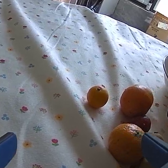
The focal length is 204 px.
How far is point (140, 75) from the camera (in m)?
0.329
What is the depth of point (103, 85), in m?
0.274
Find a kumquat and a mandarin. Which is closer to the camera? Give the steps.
Kumquat: pixel (97, 96), depth ~ 22.7 cm
Mandarin: pixel (124, 146), depth ~ 17.7 cm
Depths: 17.7 < 22.7
Answer: mandarin
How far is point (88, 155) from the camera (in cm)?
18.2
